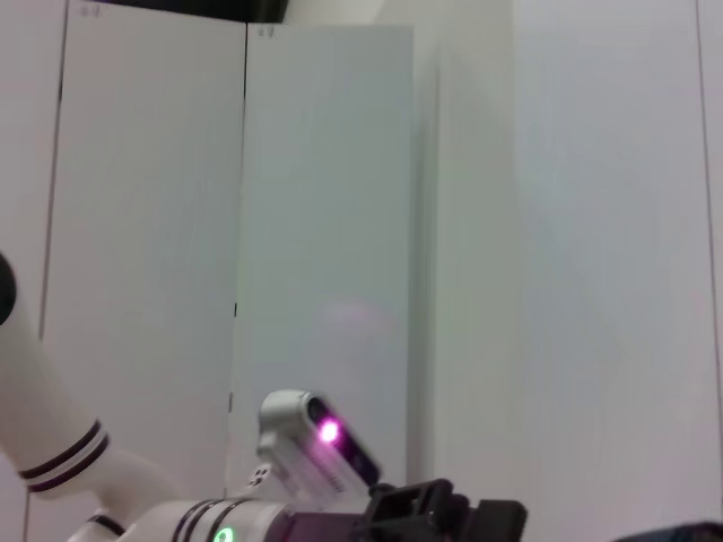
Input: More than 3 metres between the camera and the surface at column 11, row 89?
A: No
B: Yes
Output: A
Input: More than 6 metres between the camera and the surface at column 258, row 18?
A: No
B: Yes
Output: A
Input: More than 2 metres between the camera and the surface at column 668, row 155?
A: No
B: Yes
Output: A
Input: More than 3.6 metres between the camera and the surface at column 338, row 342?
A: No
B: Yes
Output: A
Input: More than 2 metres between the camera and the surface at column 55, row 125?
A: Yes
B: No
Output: B
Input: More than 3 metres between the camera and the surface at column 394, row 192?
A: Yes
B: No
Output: B
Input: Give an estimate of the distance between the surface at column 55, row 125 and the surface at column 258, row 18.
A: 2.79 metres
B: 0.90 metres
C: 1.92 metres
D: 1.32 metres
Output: A
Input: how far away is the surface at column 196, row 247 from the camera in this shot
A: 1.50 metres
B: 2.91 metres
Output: A
